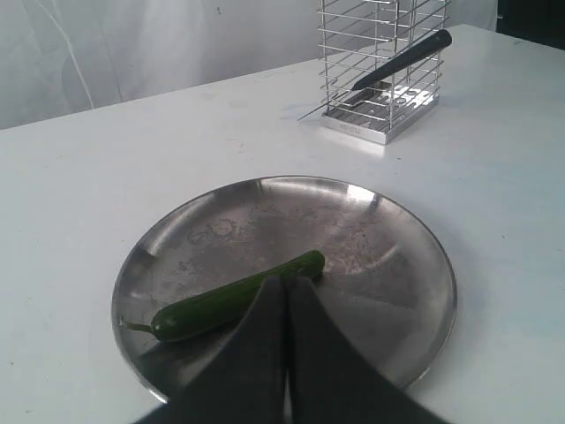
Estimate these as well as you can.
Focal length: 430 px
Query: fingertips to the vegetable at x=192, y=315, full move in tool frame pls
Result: 6.2 centimeters left; 11.1 centimeters down; 14.8 centimeters forward.
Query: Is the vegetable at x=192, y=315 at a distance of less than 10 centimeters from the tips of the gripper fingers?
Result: No.
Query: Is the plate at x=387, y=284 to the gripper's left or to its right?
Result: Right.
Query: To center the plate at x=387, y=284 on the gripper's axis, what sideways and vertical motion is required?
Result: 7.9 centimeters right; 11.0 centimeters down.
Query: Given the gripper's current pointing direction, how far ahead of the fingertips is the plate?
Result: Approx. 18.4 centimeters.
